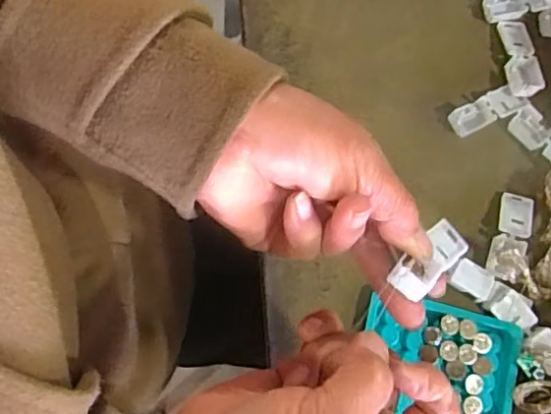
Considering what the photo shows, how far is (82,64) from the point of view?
0.227 m

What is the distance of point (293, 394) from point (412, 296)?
68 millimetres

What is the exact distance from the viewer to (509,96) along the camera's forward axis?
37.6cm

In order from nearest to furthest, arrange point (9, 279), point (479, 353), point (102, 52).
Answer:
1. point (9, 279)
2. point (102, 52)
3. point (479, 353)

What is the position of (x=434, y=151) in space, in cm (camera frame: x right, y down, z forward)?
(10.2, -3.5, 37.0)

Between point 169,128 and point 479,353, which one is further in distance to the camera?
point 479,353

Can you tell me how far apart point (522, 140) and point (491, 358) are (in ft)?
0.462

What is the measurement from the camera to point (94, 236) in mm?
353

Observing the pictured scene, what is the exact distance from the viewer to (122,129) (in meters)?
0.235

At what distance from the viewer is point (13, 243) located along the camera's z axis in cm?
18.7

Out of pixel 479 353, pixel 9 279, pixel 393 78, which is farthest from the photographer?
pixel 393 78

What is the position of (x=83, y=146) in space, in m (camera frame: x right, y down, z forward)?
(-0.080, -0.026, 0.243)

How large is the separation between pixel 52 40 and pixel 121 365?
0.707 ft

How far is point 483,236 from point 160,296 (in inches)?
9.50

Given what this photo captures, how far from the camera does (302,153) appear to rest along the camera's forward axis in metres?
0.235

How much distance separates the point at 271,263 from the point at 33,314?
16.8 cm

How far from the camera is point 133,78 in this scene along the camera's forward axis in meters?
0.230

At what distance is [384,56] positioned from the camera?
37.6 cm

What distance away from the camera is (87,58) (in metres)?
0.226

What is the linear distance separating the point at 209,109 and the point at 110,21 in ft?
0.172

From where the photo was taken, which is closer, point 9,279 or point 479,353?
point 9,279

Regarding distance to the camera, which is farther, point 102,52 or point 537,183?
point 537,183

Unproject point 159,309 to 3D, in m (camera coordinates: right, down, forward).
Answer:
(-0.089, 0.078, 0.443)
